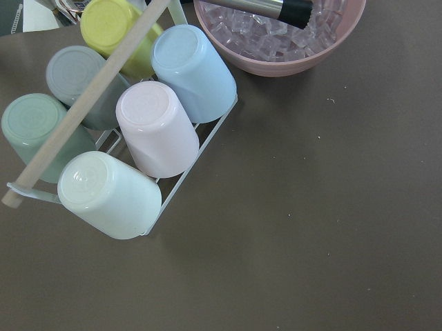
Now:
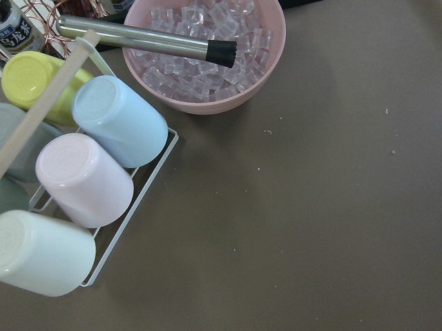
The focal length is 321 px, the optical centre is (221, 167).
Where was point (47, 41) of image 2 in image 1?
out of view
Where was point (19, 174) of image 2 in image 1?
[91, 119]
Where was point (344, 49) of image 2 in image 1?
[419, 18]
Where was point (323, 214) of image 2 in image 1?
[382, 188]
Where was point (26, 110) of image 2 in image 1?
[104, 55]
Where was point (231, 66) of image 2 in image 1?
[302, 27]
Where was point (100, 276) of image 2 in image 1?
[155, 228]
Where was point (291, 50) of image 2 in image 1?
[362, 16]
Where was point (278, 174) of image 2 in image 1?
[338, 143]
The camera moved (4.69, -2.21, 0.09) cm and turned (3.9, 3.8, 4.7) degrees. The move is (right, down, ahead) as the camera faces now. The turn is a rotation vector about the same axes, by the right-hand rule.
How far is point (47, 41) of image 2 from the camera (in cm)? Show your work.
In image 1: out of view, so can't triangulate
Depth by eye: about 51.4 cm
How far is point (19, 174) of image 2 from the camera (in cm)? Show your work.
In image 1: (91, 119)
Lens distortion: small
Without the rotation = (91, 119) rotated by (-3.9, -3.8, -4.7) degrees = (64, 152)
Parallax in x = 64 - 19 = 45 px
Pixels from centre = 64 - 221 = -157 px
Depth = (focal length * move right - pixels from centre * move ahead) / parallax = (321 * 4.69 - (-157) * 0.09) / 45 = (1505.49 - (-14.13)) / 45 = 1519.62 / 45 = 33.8 cm
